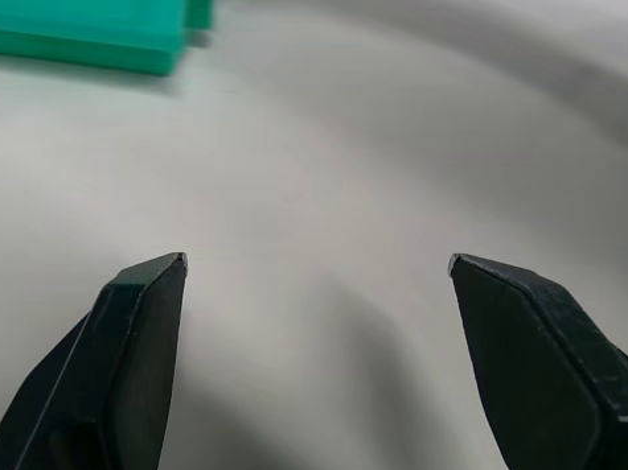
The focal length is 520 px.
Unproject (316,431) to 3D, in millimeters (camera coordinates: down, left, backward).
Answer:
(43, 0, -113)

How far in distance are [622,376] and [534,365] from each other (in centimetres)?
1.1

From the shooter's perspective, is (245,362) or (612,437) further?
(245,362)

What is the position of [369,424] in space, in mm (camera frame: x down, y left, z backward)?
(42, -12, -115)

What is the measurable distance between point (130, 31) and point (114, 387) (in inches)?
5.95

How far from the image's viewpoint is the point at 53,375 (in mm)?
63

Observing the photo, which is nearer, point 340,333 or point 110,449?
point 110,449

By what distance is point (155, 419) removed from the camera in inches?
2.97

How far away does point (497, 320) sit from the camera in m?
0.086

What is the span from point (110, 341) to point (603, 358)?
6.3 centimetres

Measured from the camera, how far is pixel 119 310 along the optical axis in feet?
0.233

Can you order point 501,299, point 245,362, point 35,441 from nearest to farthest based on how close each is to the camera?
point 35,441, point 501,299, point 245,362

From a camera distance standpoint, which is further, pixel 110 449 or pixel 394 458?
pixel 394 458

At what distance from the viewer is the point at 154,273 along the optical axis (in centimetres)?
8.1

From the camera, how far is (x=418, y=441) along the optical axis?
0.371 ft

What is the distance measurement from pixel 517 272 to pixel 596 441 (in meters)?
0.030

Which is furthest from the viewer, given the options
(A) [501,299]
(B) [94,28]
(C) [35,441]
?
(B) [94,28]

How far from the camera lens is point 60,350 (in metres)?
0.066

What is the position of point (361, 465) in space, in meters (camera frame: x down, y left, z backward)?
(0.048, -0.010, -0.109)

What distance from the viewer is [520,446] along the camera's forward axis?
0.256ft

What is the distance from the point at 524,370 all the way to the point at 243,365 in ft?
0.211

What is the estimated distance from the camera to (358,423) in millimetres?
115

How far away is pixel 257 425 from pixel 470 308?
0.167 ft
